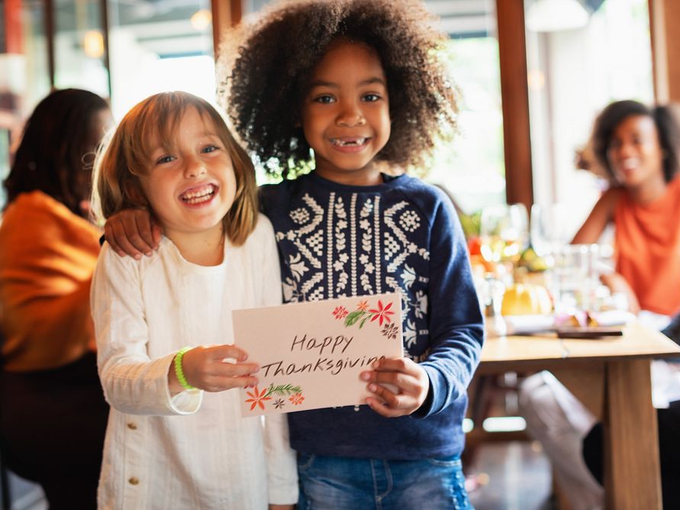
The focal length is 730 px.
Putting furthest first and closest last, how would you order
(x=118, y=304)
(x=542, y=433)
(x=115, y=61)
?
1. (x=115, y=61)
2. (x=542, y=433)
3. (x=118, y=304)

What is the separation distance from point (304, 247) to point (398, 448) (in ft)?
1.34

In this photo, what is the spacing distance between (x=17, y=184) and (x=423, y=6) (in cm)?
129

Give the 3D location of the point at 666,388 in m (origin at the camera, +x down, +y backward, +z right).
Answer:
(0.35, -1.91, 0.86)

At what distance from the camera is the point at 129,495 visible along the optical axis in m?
1.26

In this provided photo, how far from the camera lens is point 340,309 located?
3.62ft

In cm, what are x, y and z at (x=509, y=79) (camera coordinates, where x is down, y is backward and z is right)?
(-101, -420, 98)

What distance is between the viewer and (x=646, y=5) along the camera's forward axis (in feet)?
12.9

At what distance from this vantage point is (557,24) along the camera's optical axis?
13.3 feet

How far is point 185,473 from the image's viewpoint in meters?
1.29

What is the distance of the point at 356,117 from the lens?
4.50ft

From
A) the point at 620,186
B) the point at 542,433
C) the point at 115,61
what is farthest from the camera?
the point at 115,61

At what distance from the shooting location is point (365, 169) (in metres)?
1.46

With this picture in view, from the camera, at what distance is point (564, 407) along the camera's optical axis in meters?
2.26

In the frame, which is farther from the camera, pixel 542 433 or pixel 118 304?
pixel 542 433

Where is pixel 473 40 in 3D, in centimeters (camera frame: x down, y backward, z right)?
(-125, -424, 78)

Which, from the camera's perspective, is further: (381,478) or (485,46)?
(485,46)

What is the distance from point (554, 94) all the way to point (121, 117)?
11.6ft

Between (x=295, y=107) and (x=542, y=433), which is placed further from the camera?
(x=542, y=433)

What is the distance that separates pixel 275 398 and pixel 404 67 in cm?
75

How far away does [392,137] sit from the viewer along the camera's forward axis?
1.60 metres

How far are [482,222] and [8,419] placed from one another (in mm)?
1690

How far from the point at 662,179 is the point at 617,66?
1.44 meters
